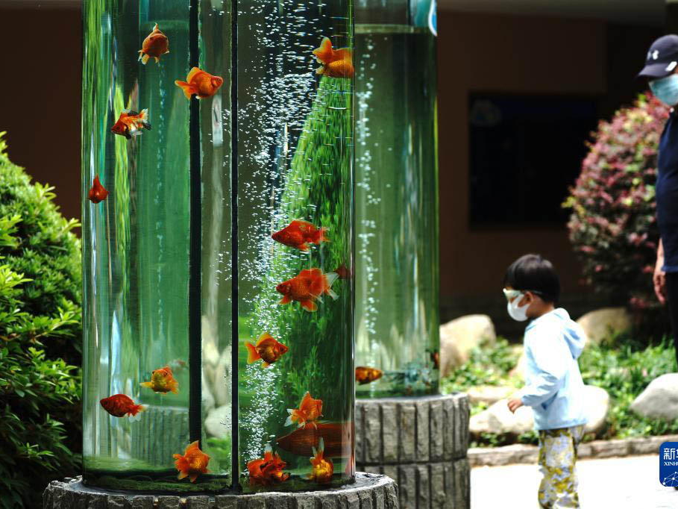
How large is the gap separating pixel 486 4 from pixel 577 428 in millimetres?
18580

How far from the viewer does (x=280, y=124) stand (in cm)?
687

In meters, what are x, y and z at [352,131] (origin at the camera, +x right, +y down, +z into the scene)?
(0.04, -0.37, 7.14)

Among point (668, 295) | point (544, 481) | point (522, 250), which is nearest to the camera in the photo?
point (544, 481)

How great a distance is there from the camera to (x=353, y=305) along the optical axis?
709cm

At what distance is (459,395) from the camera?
33.8 ft

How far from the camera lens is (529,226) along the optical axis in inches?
1155

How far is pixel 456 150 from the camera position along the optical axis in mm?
28093

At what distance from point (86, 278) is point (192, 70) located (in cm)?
73

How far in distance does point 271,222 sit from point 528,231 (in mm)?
22582

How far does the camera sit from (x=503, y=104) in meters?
29.1

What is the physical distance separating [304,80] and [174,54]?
0.40 metres

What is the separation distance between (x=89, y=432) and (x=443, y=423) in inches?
129

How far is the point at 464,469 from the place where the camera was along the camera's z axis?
1016 centimetres

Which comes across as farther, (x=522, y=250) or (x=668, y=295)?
(x=522, y=250)

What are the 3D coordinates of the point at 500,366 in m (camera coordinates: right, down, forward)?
(1.38, 0.96, 20.10)

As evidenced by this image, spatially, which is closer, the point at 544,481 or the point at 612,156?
the point at 544,481

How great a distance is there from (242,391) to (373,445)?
10.3 ft

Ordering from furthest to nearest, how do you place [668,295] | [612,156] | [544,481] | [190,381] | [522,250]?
[522,250] > [612,156] > [668,295] > [544,481] > [190,381]

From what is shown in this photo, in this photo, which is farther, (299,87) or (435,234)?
(435,234)

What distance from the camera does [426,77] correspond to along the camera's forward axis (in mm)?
10496

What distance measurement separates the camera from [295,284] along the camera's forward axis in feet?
22.4

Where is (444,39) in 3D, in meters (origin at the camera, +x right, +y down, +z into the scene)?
(1.26, -2.56, 27.88)
